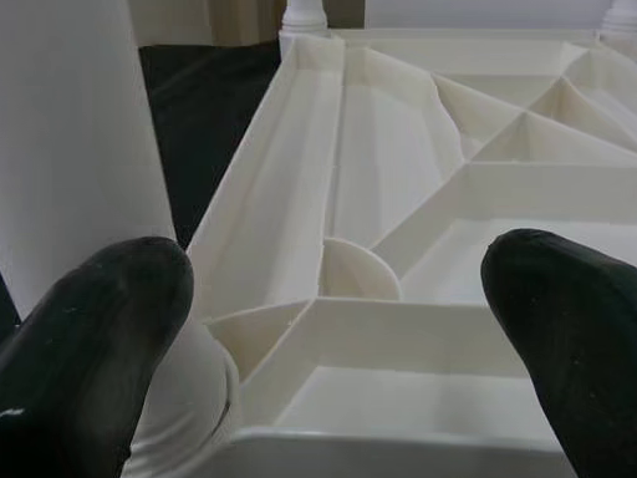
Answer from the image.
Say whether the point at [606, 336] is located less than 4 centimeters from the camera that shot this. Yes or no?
No
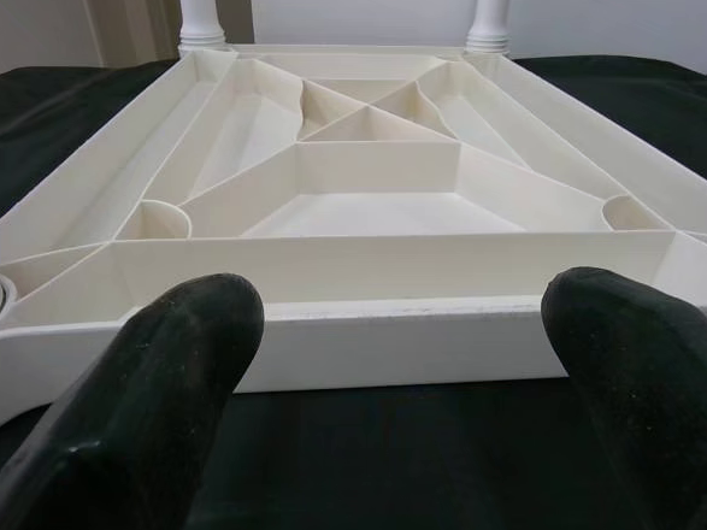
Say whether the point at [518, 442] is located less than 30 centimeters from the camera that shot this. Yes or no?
Yes
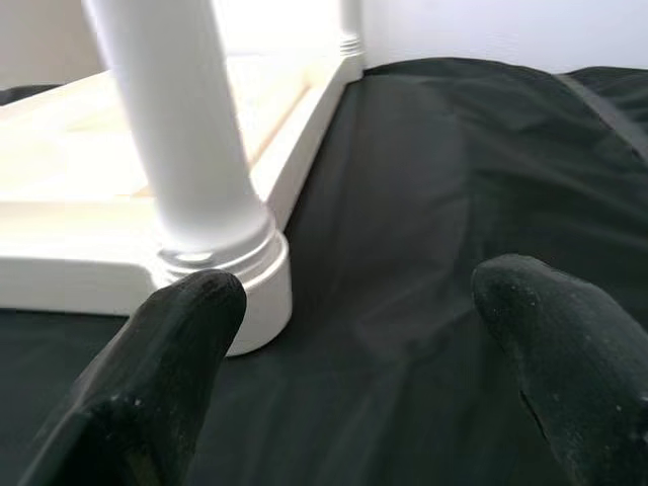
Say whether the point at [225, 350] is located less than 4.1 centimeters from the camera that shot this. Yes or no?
No
